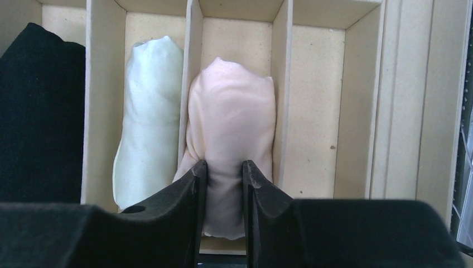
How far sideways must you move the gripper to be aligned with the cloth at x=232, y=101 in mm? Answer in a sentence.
Relative to the jaws, the side-to-side position of the cloth at x=232, y=101 is 5 millimeters right.
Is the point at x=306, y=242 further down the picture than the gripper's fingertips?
Yes.
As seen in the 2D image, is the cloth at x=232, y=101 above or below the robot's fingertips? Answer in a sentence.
The cloth at x=232, y=101 appears above the robot's fingertips in the 2D image.
